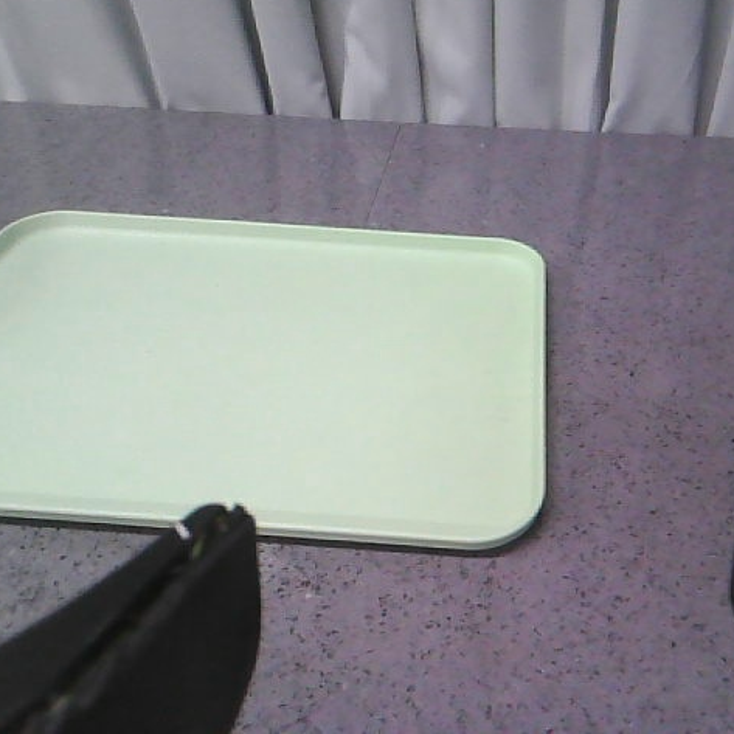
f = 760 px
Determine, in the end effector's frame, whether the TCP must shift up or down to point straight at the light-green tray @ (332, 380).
Down.
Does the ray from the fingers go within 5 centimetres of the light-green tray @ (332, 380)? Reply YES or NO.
NO.
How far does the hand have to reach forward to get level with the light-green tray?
Approx. 29.9 centimetres.
